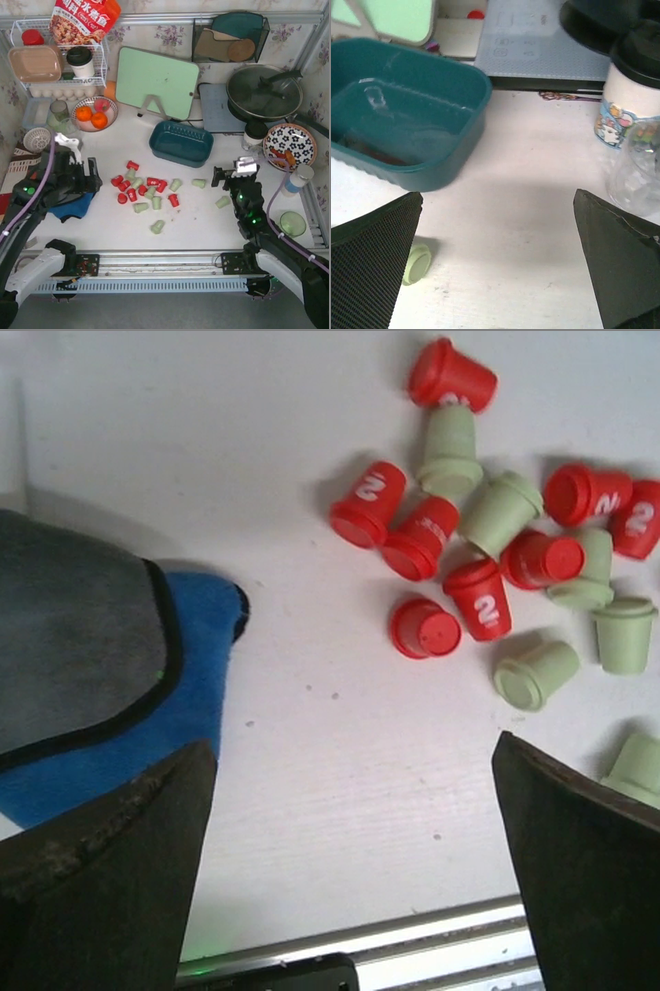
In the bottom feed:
Operator: Give me the depth of the red coffee capsules at [477, 597]. (Unit: cm) Leave out the unit.
Robot: 30.6
Operator: What is the real-world size of the red coffee capsules at [477, 597] at its longest? (Unit: cm) Leave out the unit.
Robot: 4.8
Operator: Ignore everything else; how wide is the red coffee capsules at [477, 597]? (Unit: cm) Leave out the unit.
Robot: 2.8
